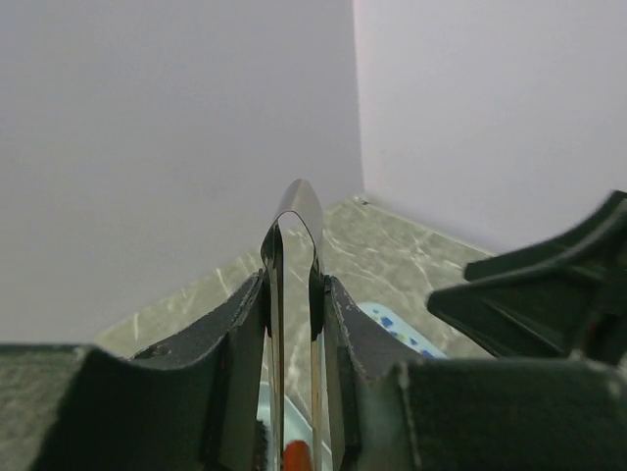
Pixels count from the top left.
- how much farther the spot at pixel [232, 211] is than the spot at pixel [82, 67]: 21.2 centimeters
- the spot at pixel [558, 142] distance from lens: 51.4 centimeters
- the spot at pixel [300, 99] depth estimate: 67.3 centimeters
- straight-line distance the spot at pixel [571, 152] to the spot at pixel [558, 142]: 2.1 centimeters
- distance between the spot at pixel [300, 99] and the spot at pixel [232, 211]: 22.9 centimeters
- more distant of the spot at pixel [531, 46] / the spot at pixel [608, 318]: the spot at pixel [531, 46]
- the spot at pixel [571, 152] camera depth: 50.8 centimeters
